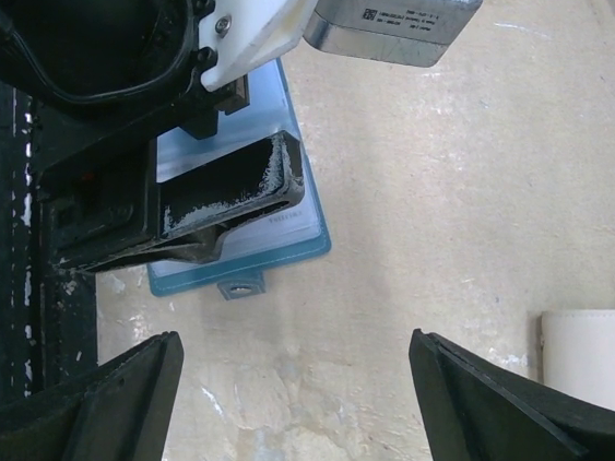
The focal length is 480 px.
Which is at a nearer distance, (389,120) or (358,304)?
(358,304)

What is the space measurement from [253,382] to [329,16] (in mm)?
198

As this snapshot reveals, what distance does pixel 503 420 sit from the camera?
82 millimetres

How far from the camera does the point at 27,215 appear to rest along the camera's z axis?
27.2cm

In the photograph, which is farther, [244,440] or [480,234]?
[480,234]

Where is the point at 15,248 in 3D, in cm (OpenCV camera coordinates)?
(-16.7, 1.0, 26.7)

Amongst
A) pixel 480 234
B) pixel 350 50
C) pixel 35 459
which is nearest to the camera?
pixel 35 459

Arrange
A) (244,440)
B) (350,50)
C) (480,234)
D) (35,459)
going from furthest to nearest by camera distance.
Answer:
1. (480,234)
2. (244,440)
3. (350,50)
4. (35,459)

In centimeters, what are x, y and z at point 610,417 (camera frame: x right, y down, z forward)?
(4.7, 2.9, 7.3)

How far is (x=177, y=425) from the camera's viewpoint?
0.253m

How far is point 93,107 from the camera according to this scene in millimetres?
143

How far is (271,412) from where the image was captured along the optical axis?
254 millimetres

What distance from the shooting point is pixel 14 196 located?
27.3cm

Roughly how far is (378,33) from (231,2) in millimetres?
42

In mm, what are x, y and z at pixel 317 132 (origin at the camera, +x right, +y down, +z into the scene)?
(6, -58, 285)

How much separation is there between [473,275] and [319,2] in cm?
19.6

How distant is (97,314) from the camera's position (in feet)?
0.865

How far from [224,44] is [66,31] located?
4.2 cm

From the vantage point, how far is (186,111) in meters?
0.137

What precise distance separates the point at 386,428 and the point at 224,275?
120mm

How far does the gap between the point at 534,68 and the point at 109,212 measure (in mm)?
267

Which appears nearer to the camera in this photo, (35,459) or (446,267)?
(35,459)

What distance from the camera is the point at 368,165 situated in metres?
0.281
